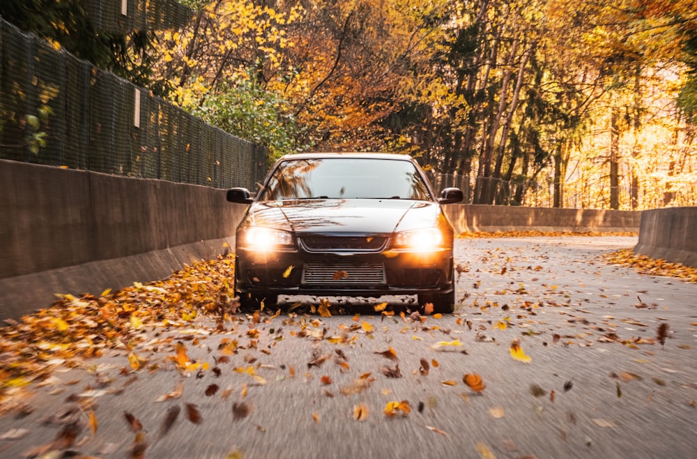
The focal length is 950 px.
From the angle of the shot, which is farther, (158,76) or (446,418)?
(158,76)

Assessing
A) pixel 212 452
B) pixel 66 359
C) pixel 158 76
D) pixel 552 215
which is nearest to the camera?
pixel 212 452

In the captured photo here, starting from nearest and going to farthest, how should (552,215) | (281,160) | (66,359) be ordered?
(66,359)
(281,160)
(552,215)

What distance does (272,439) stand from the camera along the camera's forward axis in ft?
13.9

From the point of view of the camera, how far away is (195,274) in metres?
12.6

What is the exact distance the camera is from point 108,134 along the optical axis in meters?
12.1

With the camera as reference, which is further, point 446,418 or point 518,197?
point 518,197

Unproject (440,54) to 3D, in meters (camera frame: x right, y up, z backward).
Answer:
(4.29, 8.14, -43.88)

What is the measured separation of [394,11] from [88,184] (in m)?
29.0

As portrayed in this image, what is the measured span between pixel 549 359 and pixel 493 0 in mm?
36675

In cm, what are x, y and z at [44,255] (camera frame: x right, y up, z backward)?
(-258, -22, -802)

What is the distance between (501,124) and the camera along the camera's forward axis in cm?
4859

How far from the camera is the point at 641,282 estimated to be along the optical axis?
13.9 meters

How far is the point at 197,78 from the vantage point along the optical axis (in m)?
26.9

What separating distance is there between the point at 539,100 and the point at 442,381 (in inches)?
1613

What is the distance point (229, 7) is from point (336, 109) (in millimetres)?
7688

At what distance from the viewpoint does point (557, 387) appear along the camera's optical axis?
553cm

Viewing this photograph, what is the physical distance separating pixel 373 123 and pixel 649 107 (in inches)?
574

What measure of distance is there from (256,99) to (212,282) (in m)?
16.3

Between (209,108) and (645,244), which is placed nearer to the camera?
(645,244)

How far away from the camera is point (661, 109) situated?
3431cm

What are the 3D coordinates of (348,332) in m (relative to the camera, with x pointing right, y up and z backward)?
(0.00, -0.83, -7.66)

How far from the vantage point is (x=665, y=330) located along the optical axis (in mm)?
8062
